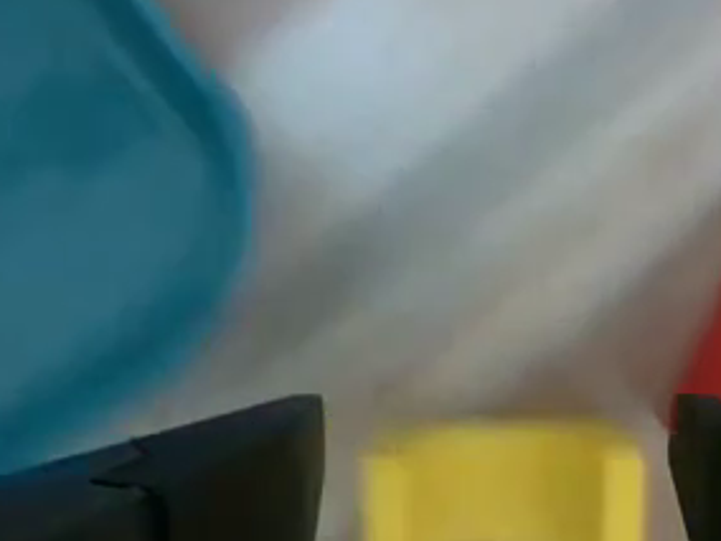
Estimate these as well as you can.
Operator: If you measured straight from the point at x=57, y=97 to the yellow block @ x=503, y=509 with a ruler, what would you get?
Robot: Roughly 13.7cm in a straight line.
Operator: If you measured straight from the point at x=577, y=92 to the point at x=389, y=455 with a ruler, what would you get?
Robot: Roughly 9.5cm in a straight line.
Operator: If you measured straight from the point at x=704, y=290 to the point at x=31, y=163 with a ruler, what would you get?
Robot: Roughly 16.1cm in a straight line.
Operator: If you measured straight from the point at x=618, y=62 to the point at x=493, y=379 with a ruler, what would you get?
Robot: Roughly 8.1cm in a straight line.
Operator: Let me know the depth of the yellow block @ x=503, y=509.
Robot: 17.9cm.
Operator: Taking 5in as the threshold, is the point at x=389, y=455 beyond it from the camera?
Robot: yes
